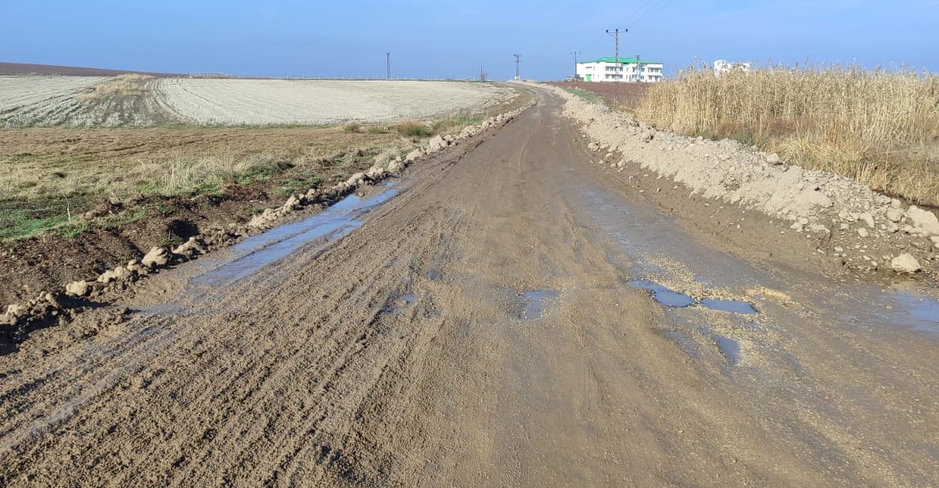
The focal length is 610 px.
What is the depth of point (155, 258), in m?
7.512
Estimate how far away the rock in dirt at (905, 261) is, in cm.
703.5
